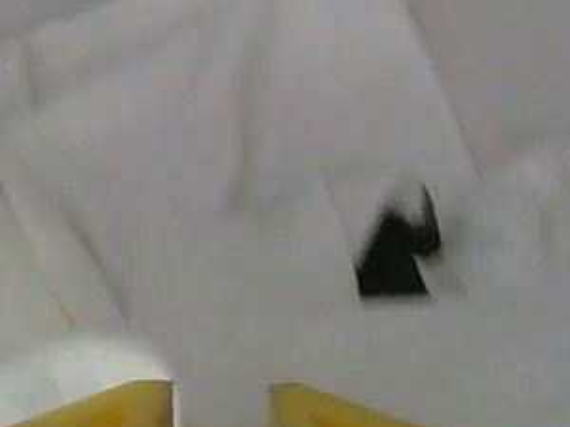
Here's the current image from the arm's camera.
Question: Who's farther from the camera here, the small dark tag at x=398, y=245 or point x=555, y=99?
Answer: point x=555, y=99

Question: Is it more than 20cm from the camera to point x=401, y=152? Yes or no?
Answer: yes

Question: How far away does point x=206, y=126 sit from the point where this was shot (cm)?
Answer: around 27.8cm

